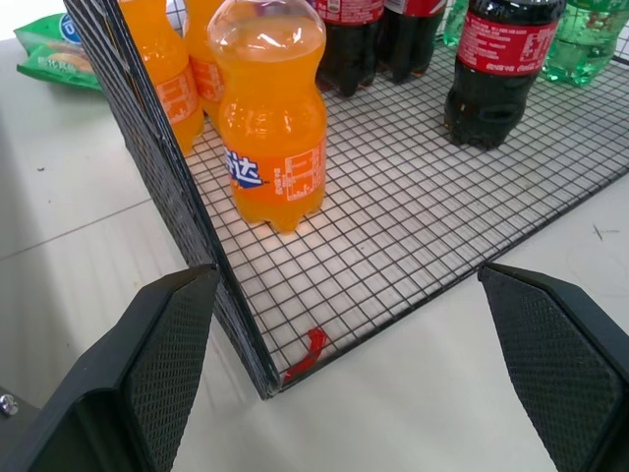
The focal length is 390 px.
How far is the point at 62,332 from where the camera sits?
20.9 centimetres

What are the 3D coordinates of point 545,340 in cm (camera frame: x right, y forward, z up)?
(4.6, 7.6, -2.0)

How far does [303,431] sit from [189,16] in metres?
0.257

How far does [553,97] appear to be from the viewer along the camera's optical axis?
0.364m

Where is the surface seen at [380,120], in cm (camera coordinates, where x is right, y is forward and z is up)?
(5.9, 34.1, 10.3)

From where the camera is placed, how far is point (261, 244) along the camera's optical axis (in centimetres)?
25.5

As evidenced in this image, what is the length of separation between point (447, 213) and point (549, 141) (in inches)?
5.22

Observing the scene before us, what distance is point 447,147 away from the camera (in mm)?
315

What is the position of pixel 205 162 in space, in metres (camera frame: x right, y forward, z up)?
(-0.084, 0.301, 0.058)

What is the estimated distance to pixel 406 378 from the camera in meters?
0.193

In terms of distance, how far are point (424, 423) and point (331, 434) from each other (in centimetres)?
4.3

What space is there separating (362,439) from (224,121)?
0.561ft

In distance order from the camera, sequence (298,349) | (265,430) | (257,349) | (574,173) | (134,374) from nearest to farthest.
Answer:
1. (134,374)
2. (257,349)
3. (265,430)
4. (298,349)
5. (574,173)

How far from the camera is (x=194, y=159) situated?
303mm

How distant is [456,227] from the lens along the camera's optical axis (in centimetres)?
25.9

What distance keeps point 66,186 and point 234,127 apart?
0.164 m

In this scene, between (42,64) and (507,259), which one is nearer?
(507,259)

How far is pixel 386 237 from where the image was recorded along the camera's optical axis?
0.256 metres

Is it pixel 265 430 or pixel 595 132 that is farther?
pixel 595 132

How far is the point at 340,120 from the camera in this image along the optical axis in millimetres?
340

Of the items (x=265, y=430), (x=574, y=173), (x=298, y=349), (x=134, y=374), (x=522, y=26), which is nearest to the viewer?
(x=134, y=374)

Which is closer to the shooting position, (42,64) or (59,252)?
(59,252)
